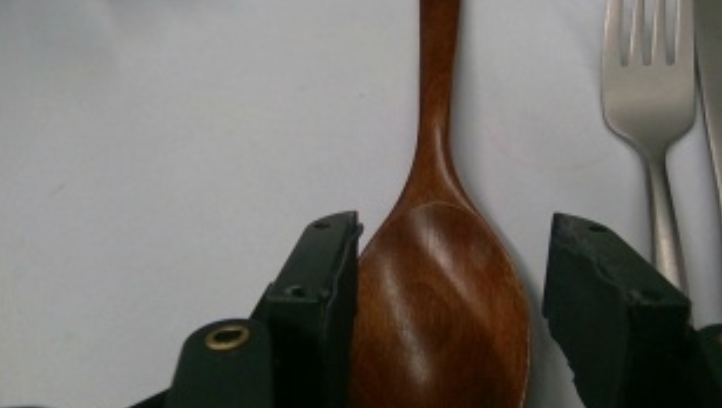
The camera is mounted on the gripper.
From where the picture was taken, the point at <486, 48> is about 15.8 cm away.
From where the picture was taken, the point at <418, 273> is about 9.6 cm away.
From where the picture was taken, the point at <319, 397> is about 6.6 cm away.
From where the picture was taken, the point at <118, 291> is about 15.0 cm away.
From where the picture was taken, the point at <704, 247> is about 10.7 cm away.
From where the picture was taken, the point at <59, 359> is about 14.4 cm away.
